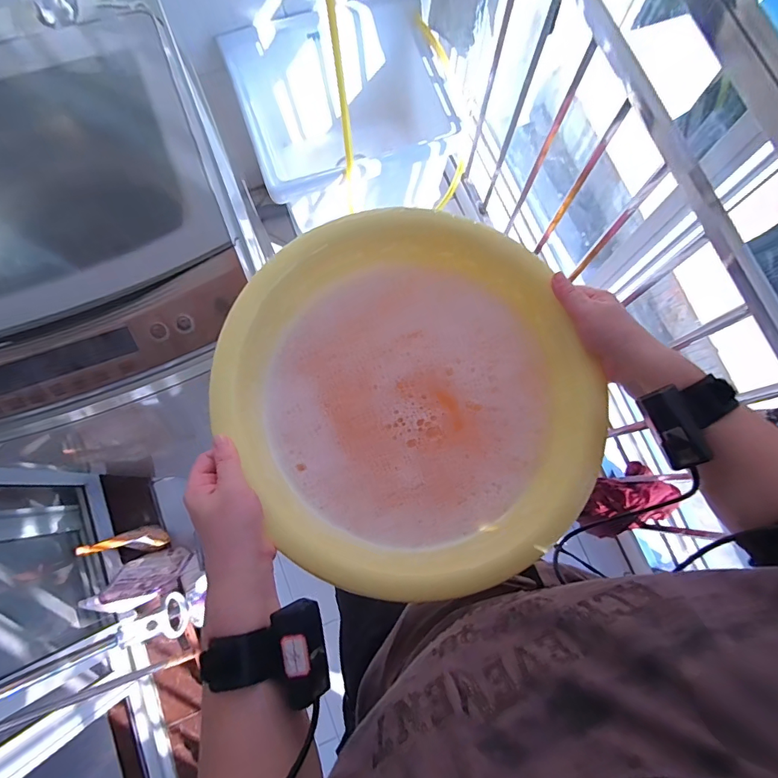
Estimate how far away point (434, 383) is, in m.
0.409
